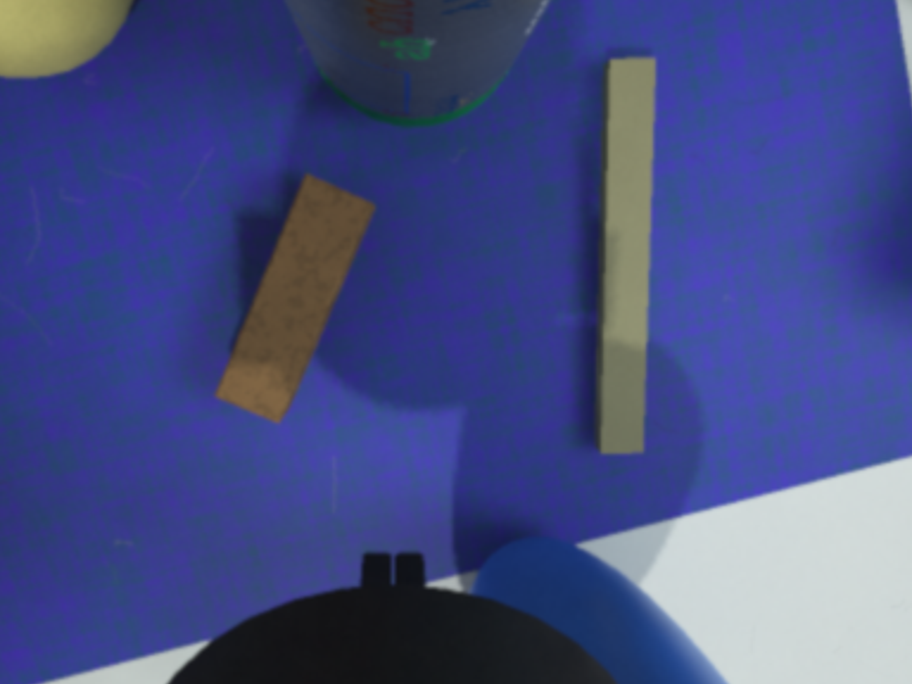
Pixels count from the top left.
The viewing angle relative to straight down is 9°.
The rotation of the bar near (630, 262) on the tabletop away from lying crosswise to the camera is 89°.
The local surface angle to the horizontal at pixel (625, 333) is 0°.
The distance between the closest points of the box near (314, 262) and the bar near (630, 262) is 63 millimetres.
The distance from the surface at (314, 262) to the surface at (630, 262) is 87 millimetres.
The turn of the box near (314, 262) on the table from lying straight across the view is 66°.
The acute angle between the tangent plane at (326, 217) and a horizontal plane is 0°.
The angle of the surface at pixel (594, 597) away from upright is 4°.
